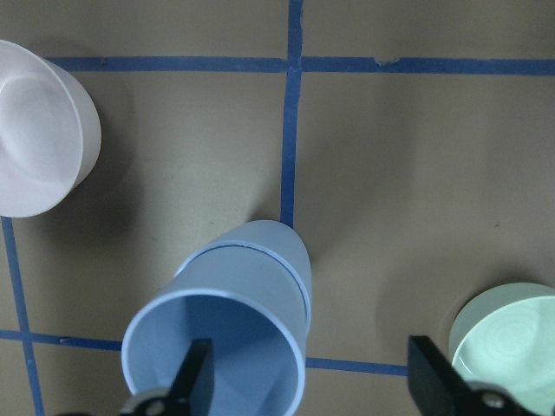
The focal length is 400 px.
<question>I need to know: is the spot at [138, 369] over 400 mm from the camera? Reply YES or NO.</question>
<answer>NO</answer>
<question>I'd like to know the distance between the spot at [138, 369] and the spot at [40, 192]. In millimeters, please. Number only.</question>
<answer>187</answer>
<question>Is the spot at [475, 166] farther from the camera than the spot at [248, 403]? Reply YES or NO.</question>
<answer>YES</answer>
<question>Report the depth value at the spot at [520, 111]. In millimeters, please. Number only.</question>
<answer>267</answer>
